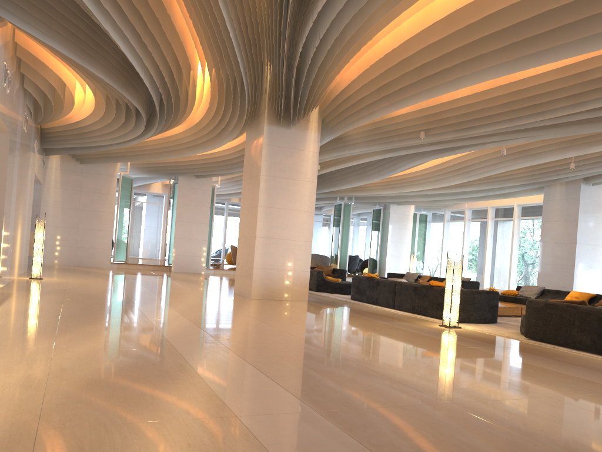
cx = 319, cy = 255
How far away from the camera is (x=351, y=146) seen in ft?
40.7

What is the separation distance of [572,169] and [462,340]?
7.71 metres

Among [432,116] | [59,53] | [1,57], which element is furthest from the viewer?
[432,116]

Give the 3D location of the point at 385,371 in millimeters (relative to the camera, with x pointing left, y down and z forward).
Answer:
(-581, 998, 4531)

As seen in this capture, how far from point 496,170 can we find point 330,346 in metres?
9.91

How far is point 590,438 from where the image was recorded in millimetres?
3064

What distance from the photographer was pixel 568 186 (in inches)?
580

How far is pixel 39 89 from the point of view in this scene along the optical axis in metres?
10.7

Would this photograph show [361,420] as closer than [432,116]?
Yes

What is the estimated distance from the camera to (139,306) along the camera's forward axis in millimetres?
7758

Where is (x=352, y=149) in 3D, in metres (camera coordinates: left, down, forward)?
(-0.80, -2.56, 12.49)

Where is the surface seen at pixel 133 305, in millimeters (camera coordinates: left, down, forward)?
(2817, 745, 7926)

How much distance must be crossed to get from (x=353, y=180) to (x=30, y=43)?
11211mm

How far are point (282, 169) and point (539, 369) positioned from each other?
6864 mm

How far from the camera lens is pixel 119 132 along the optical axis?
13.0m

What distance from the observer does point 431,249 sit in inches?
963

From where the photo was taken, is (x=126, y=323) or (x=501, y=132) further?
(x=501, y=132)

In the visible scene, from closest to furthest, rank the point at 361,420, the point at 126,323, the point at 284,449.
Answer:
the point at 284,449, the point at 361,420, the point at 126,323

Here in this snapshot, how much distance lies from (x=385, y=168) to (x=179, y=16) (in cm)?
910

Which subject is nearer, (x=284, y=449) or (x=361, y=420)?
(x=284, y=449)

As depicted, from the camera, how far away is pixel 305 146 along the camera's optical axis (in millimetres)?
10853

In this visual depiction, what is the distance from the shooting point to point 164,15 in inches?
276

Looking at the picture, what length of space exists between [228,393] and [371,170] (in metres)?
13.5
